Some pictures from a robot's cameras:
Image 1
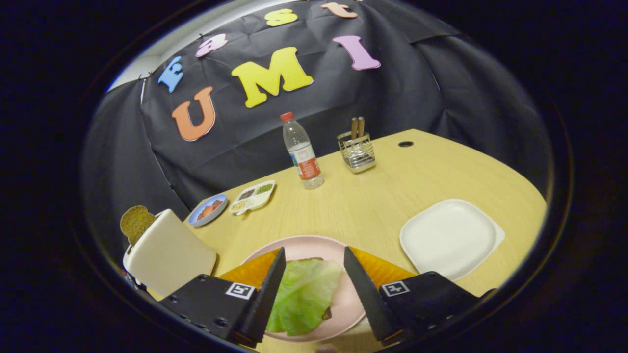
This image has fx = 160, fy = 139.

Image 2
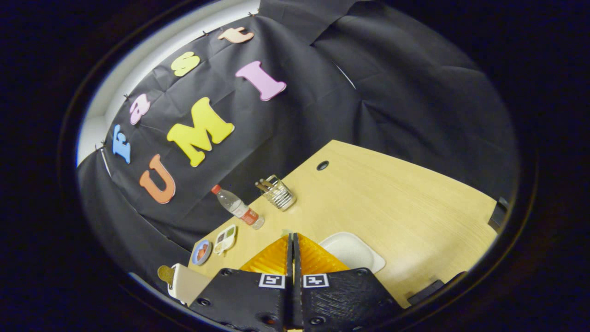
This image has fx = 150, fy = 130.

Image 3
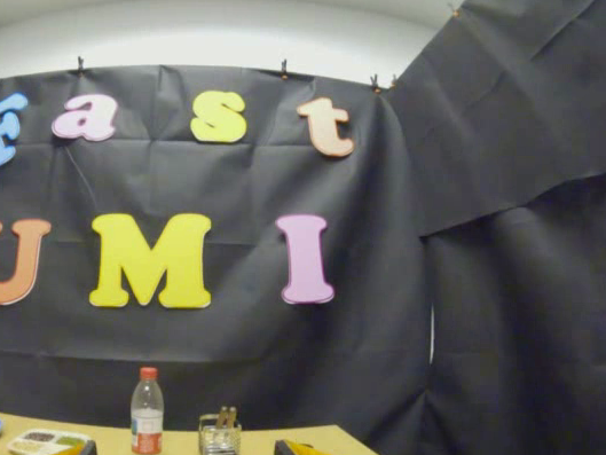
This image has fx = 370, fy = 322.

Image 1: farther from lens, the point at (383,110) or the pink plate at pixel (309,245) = point at (383,110)
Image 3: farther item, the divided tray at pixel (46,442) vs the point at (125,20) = point at (125,20)
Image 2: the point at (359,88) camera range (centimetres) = 70
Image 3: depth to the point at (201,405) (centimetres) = 90
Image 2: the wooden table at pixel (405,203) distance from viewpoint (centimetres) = 24
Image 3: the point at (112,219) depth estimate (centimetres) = 99
